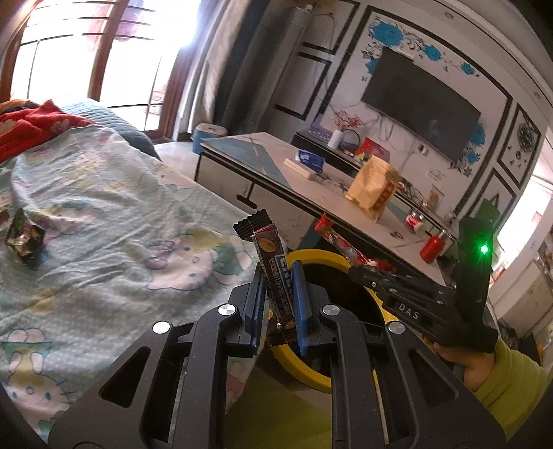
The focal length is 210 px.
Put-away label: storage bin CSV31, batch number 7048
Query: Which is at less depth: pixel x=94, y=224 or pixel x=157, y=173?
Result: Pixel x=94, y=224 is closer.
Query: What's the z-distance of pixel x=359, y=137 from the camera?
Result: Looks like 203.9 cm.
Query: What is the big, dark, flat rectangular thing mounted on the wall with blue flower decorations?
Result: It is a flat-screen television.
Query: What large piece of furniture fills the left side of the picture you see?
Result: A bed
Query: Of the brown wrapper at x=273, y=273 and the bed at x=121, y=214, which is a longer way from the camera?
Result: That's the bed.
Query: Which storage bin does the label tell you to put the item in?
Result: The label says to put the item in storage bin CSV31.
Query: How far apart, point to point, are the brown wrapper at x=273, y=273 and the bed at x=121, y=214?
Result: 22.8 cm or so.
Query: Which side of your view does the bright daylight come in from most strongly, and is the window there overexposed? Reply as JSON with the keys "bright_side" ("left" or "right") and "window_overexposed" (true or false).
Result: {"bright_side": "left", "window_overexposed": true}
